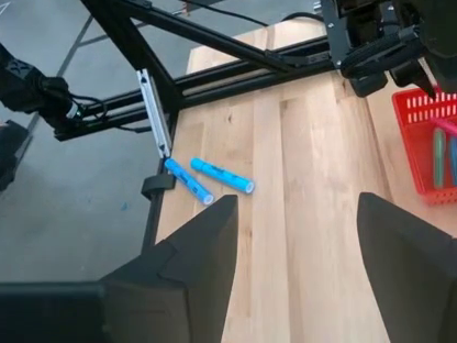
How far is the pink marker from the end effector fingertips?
approx. 41.0 centimetres

